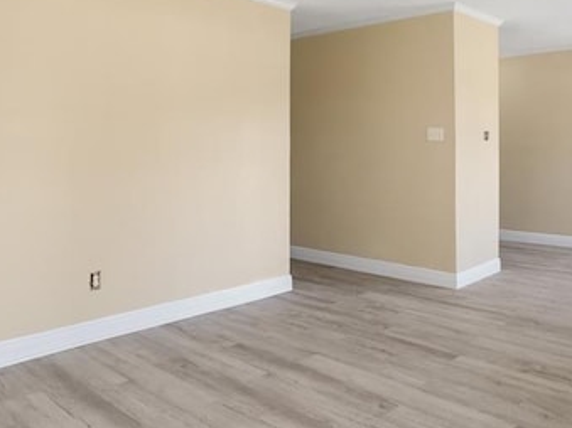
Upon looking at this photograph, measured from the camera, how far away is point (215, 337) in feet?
12.4

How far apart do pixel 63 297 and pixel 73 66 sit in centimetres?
143

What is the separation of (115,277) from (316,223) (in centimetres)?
251

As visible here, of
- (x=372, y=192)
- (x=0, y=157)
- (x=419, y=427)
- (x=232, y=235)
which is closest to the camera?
(x=419, y=427)

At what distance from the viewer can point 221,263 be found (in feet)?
14.5

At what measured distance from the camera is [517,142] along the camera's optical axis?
22.2 feet

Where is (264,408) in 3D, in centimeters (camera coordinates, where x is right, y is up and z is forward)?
(-9, -92, 276)

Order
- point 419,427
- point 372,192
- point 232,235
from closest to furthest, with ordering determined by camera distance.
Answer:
point 419,427
point 232,235
point 372,192

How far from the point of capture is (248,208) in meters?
4.57

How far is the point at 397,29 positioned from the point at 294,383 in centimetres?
340

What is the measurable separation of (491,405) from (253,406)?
115cm

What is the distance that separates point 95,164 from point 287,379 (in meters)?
1.83

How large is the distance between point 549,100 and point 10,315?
601 cm

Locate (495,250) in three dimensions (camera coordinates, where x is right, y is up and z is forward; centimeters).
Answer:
(209, -36, 530)

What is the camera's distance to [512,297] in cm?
443

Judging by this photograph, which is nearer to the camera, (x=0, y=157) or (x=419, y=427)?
(x=419, y=427)

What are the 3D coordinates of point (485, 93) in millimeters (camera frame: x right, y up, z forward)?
(1910, 1153, 4965)

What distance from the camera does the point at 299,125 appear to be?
592 centimetres

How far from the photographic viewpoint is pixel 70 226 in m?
3.62

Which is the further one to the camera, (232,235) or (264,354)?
(232,235)

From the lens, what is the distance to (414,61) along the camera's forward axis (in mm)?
4845

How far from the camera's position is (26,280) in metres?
3.50

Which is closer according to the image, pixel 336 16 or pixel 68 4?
pixel 68 4
